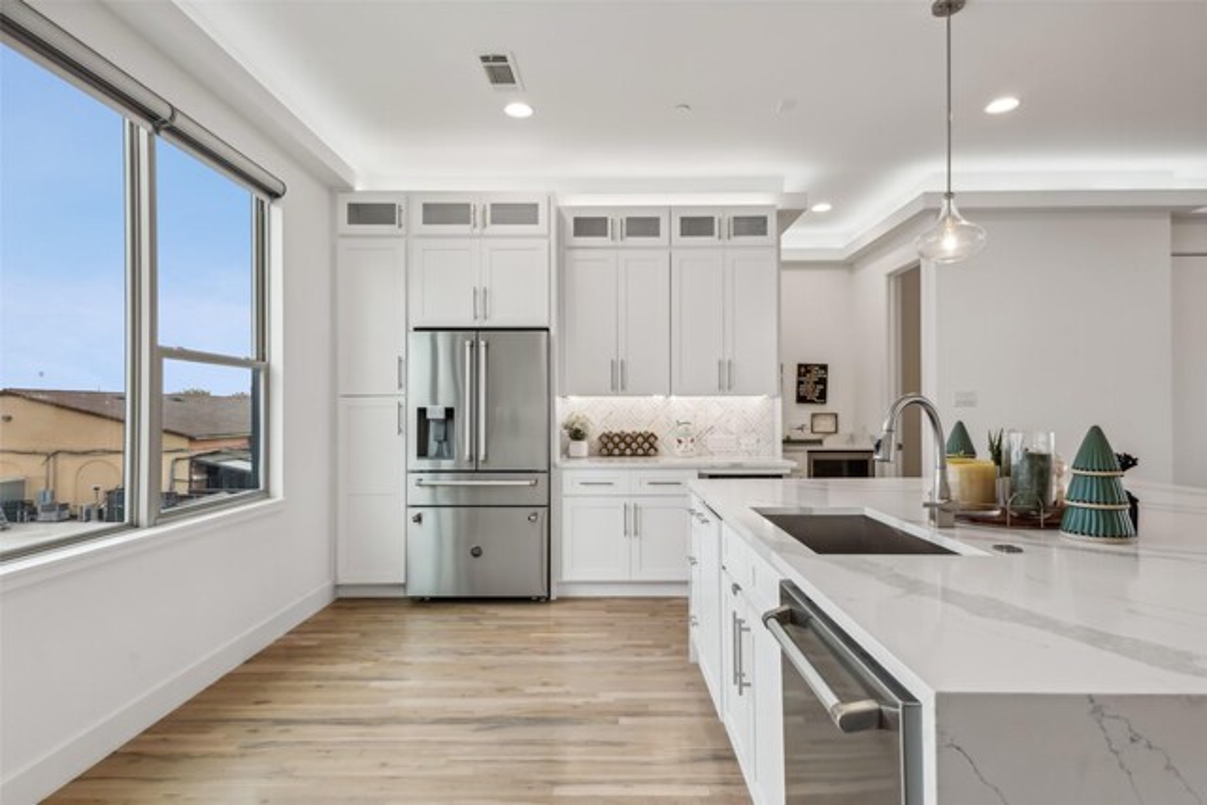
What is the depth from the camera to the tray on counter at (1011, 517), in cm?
170.8
